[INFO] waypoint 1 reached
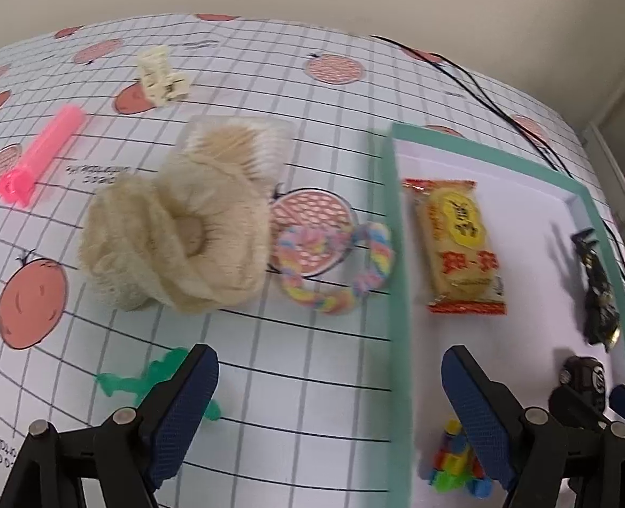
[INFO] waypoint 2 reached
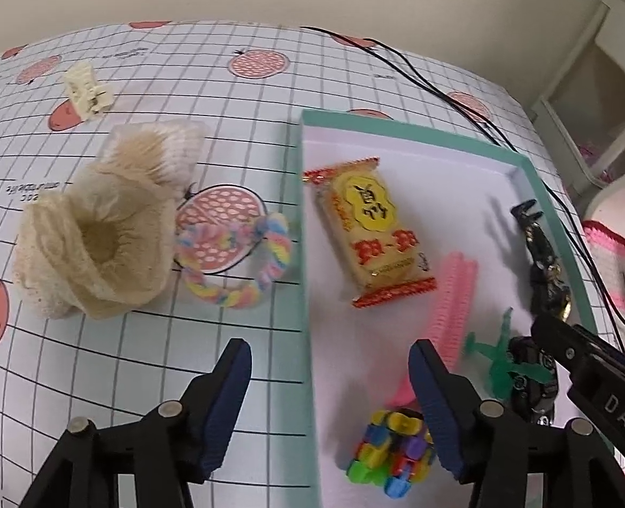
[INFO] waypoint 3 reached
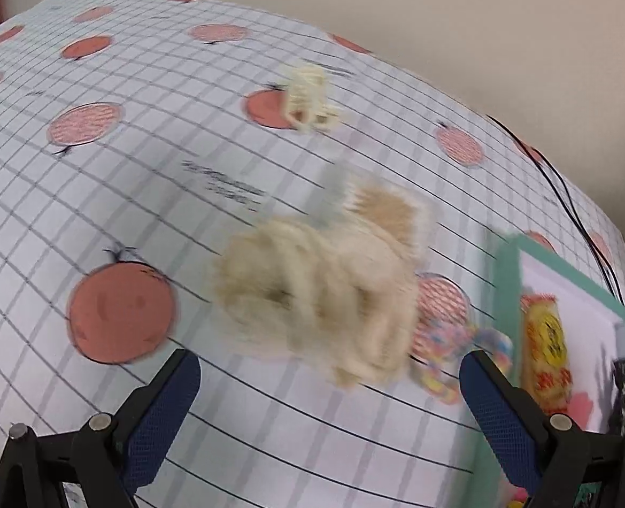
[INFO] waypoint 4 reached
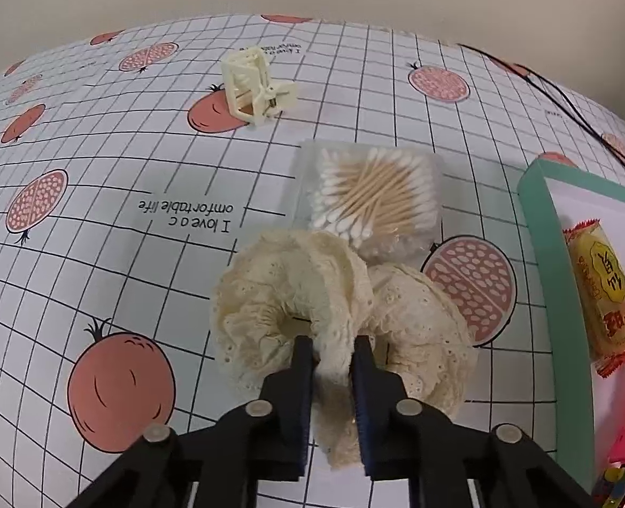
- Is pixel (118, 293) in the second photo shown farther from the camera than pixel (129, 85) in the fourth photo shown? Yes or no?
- no
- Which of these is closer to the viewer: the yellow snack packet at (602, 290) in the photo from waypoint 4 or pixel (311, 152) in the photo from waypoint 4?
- the yellow snack packet at (602, 290) in the photo from waypoint 4
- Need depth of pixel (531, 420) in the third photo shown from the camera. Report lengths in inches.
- approx. 2.5 in
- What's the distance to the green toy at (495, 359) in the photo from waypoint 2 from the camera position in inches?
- approx. 6.9 in
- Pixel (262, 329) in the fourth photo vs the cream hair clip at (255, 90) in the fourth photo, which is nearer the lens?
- pixel (262, 329) in the fourth photo
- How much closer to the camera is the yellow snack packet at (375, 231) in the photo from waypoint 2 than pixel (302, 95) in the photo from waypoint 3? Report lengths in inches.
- 2.1 in
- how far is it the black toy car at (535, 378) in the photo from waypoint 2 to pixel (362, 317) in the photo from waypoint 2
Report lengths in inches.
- approx. 4.6 in
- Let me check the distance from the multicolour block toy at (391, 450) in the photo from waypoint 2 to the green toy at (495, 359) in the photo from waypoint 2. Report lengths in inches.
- approx. 3.7 in
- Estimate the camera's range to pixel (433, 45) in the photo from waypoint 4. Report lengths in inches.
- approx. 12.6 in
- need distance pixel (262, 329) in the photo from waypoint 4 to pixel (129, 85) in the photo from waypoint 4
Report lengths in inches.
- approx. 12.0 in
